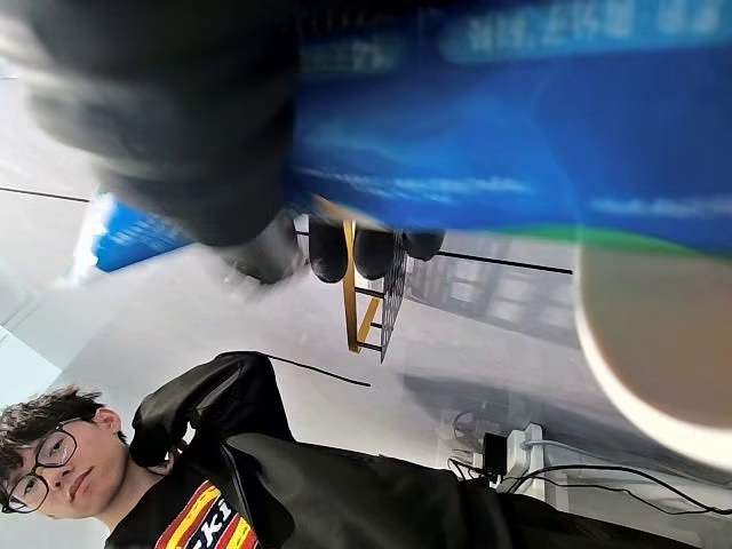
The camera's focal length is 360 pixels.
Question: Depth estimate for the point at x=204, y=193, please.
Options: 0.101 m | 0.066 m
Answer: 0.066 m

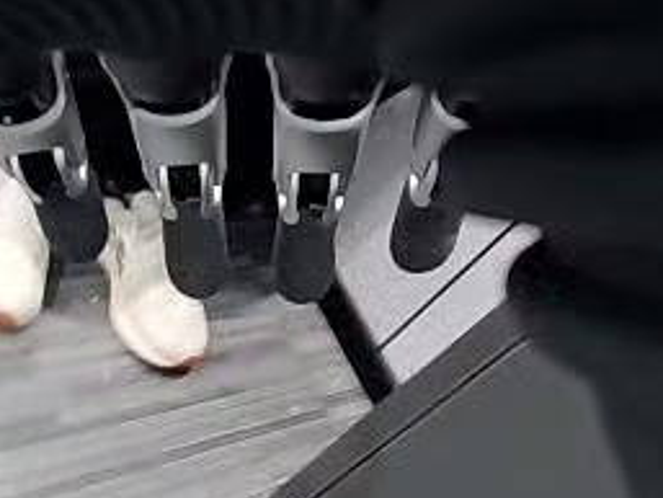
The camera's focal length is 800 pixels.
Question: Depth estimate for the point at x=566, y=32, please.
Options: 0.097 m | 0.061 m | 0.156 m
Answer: 0.061 m

